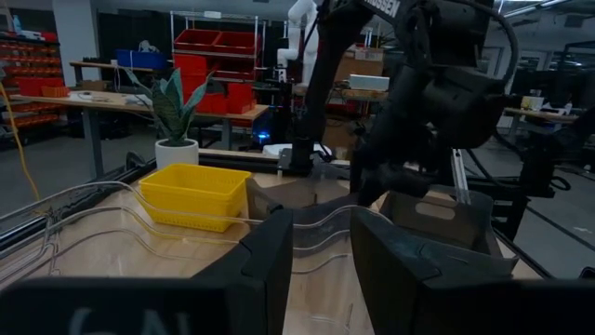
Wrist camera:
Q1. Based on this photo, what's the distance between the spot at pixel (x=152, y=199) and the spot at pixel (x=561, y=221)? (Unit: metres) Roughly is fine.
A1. roughly 3.5 m

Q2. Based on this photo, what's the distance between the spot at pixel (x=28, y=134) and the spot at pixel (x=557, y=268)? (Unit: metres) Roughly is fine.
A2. roughly 5.3 m

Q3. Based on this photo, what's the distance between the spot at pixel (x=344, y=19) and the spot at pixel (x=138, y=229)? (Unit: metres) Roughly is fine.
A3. roughly 0.5 m

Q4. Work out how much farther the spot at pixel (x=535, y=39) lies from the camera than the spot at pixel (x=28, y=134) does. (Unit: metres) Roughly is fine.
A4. roughly 0.9 m

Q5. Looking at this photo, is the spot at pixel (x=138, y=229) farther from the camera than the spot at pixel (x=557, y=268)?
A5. no

